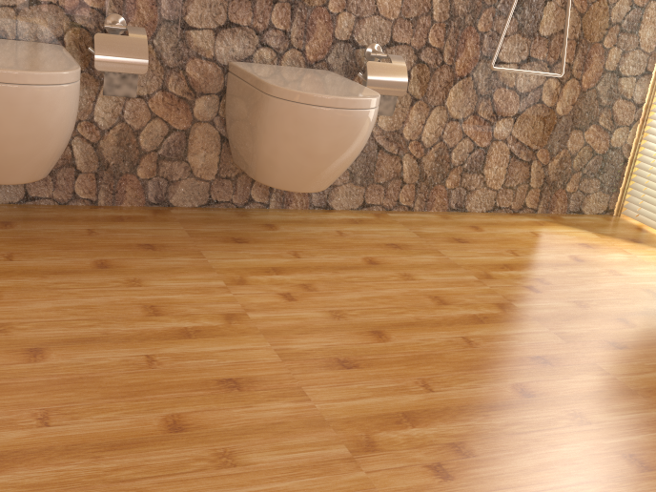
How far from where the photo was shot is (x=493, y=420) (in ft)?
5.97

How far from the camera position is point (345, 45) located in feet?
9.57

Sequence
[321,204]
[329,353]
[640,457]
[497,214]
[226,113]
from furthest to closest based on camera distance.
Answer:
[497,214], [321,204], [226,113], [329,353], [640,457]

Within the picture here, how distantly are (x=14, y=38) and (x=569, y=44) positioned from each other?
6.57 feet

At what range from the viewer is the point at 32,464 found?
144 centimetres

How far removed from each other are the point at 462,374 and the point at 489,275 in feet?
2.53

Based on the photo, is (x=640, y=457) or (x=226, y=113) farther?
(x=226, y=113)

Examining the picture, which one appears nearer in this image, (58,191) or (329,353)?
(329,353)

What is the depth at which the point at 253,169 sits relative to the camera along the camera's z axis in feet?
8.81

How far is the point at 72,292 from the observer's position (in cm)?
214

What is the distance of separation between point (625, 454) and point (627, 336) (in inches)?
27.5

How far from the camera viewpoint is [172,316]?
2089 mm

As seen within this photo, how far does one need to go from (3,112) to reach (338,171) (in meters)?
0.98

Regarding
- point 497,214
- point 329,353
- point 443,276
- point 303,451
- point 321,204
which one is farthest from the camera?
point 497,214

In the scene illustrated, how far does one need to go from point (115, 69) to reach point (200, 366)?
106cm

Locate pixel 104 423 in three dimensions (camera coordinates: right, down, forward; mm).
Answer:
(-424, 337, 1596)

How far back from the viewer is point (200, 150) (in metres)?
2.85

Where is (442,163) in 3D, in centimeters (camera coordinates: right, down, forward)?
(44, -31, 324)

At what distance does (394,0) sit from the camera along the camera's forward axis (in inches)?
115

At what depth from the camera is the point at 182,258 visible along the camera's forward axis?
247 cm

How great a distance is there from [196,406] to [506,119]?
202cm

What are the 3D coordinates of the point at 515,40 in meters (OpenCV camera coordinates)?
(0.70, -0.76, 3.18)

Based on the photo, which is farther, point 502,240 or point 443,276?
point 502,240
